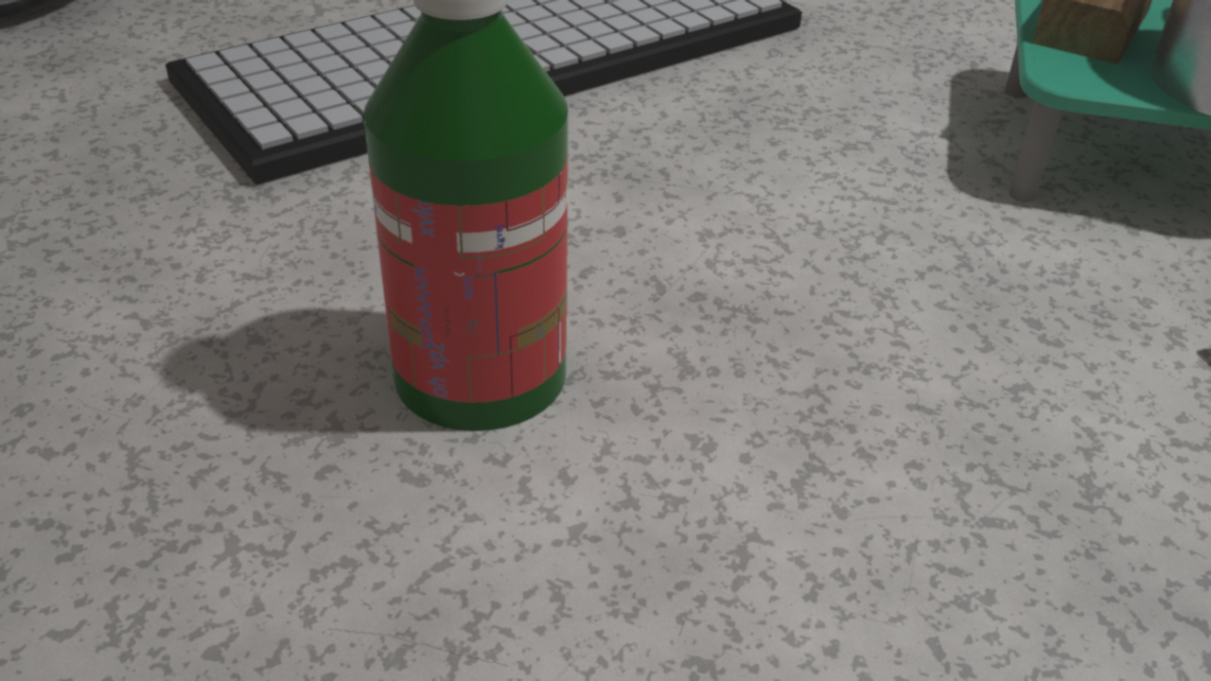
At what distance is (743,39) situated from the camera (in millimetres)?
716

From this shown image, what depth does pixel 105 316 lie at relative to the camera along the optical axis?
1.627 ft

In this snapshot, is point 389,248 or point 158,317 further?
point 158,317

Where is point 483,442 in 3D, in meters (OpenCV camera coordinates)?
(-0.046, 0.038, 0.443)

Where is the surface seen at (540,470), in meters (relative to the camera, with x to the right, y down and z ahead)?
(-0.024, 0.048, 0.432)

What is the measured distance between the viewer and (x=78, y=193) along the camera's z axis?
1.870ft

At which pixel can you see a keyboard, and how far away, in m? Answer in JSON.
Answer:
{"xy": [339, 66], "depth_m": 0.646}

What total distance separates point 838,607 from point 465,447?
0.148m

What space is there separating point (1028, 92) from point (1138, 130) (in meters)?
0.133

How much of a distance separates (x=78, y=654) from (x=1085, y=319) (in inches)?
16.41

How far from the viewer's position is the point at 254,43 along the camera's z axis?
2.182 feet

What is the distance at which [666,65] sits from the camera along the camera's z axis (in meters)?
0.692

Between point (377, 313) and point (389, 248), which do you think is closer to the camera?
point (389, 248)

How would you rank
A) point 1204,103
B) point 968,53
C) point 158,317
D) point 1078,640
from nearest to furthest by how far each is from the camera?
point 1078,640, point 158,317, point 1204,103, point 968,53

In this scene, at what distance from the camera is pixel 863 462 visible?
44.0 cm

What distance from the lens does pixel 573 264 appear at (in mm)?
535

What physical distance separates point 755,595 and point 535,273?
13.4 centimetres

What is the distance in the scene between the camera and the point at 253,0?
0.753 metres
